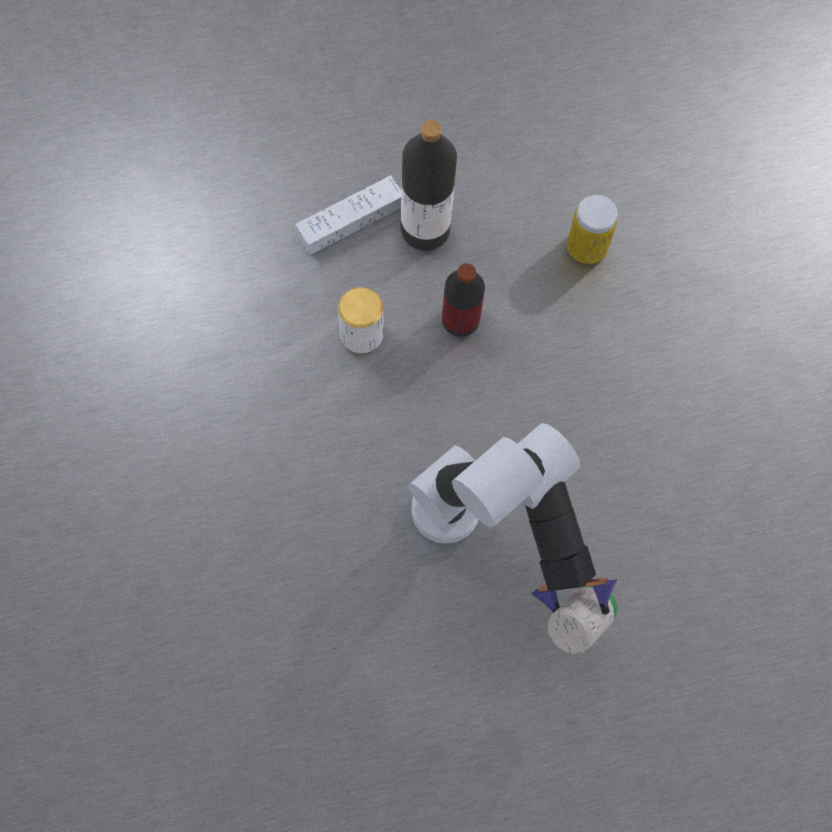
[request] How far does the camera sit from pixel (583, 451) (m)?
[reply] 2.10 meters.
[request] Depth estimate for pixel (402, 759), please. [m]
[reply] 1.92 meters.
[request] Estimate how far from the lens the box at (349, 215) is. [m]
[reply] 2.21 meters.
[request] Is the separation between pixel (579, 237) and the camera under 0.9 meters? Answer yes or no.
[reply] No.
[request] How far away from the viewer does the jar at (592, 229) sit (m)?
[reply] 2.12 meters.
